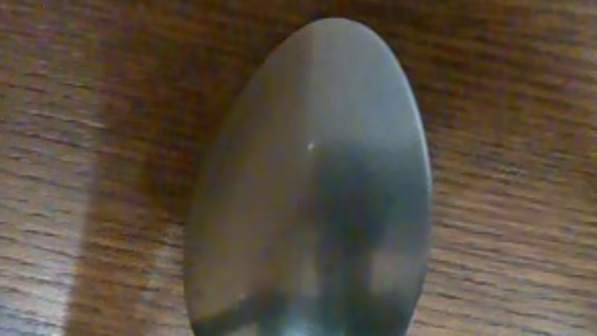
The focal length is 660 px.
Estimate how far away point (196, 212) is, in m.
0.08
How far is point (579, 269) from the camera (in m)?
0.09
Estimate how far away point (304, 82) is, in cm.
7.3
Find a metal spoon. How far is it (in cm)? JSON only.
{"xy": [310, 229], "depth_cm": 7.3}
